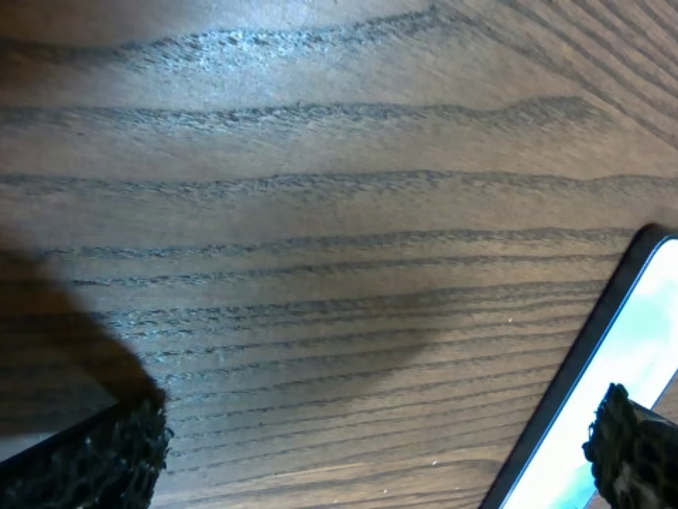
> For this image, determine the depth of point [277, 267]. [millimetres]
~97mm.
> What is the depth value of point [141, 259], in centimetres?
~8.6cm.
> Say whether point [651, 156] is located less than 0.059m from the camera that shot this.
No.
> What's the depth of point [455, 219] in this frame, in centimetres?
~11.0cm.
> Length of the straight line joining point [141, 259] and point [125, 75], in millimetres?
~31mm.
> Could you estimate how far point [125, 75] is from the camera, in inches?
~2.8in.
